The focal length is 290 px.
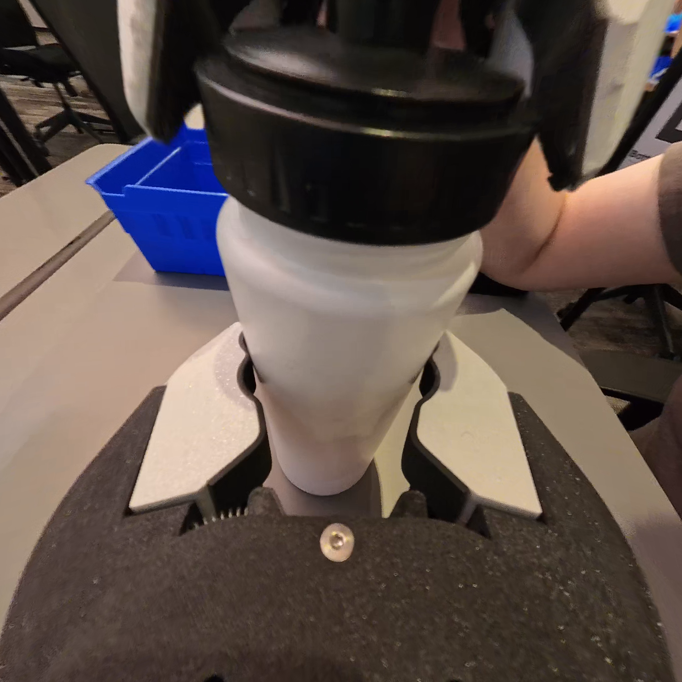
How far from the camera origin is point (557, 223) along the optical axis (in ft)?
0.935

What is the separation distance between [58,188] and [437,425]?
0.647 metres

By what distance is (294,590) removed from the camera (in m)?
0.044

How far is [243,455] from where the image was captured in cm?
6.7

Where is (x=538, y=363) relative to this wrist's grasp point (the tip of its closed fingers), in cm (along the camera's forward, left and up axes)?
(14.8, -20.3, -3.0)

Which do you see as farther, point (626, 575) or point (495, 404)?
point (495, 404)

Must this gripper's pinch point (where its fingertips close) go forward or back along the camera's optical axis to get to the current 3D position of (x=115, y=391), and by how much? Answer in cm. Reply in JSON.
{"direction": "forward", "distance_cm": 9.2}

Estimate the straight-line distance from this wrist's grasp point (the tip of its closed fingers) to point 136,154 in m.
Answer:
0.340

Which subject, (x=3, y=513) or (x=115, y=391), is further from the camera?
(x=115, y=391)

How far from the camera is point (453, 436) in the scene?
2.89 inches

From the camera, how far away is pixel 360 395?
0.285 ft

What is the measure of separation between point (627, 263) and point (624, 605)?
319mm

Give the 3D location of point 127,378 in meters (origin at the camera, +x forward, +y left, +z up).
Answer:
(0.245, 0.183, -0.032)

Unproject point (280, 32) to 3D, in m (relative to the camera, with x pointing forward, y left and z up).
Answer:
(0.052, 0.011, 0.056)

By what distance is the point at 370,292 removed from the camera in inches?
2.31

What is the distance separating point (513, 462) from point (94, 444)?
0.266 meters

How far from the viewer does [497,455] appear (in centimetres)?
6.9

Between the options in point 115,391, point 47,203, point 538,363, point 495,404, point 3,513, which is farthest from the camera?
point 47,203

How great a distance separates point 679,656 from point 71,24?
5.102 feet

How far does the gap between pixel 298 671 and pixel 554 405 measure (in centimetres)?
30.2

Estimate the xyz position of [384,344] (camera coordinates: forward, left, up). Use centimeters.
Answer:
(6.8, -1.0, -0.1)

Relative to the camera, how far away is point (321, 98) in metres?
0.040

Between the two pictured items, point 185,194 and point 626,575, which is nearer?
point 626,575

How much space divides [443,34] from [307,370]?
134 mm

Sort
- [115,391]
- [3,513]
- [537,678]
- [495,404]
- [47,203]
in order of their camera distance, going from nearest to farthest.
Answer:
[537,678] < [495,404] < [3,513] < [115,391] < [47,203]

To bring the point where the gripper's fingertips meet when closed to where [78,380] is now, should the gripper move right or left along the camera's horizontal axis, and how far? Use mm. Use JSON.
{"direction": "left", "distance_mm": 220}

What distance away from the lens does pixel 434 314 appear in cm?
6.5
